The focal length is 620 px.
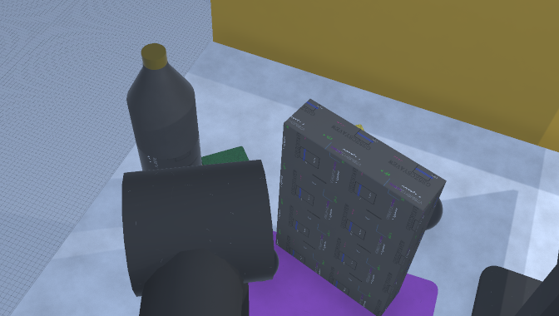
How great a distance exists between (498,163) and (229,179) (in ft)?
2.409

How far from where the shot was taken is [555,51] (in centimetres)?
98.9

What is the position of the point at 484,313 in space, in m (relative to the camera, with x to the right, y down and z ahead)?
(0.297, 0.225, 0.891)

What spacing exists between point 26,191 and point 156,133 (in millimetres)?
1477

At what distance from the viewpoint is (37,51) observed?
8.302ft

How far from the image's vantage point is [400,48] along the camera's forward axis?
43.61 inches

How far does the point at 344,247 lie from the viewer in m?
0.826

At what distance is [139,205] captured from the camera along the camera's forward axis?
1.498 feet

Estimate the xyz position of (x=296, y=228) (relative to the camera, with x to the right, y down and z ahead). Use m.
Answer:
(0.024, 0.100, 0.881)

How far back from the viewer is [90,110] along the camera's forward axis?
2.349 meters

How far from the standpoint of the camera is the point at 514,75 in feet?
3.453

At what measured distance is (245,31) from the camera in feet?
4.025

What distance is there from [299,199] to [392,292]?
7.12 inches

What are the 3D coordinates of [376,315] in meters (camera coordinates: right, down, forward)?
(0.140, 0.227, 0.890)

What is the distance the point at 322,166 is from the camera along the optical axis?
0.740 metres

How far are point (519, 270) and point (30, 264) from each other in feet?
5.006
